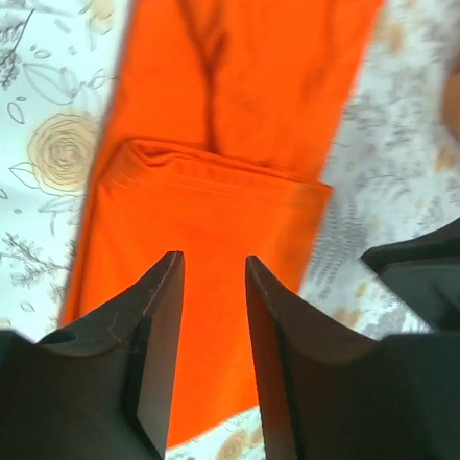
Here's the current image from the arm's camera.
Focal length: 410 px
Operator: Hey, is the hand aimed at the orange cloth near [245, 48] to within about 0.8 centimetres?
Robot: Nope.
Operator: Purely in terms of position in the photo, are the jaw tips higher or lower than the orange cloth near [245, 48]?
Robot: Lower.
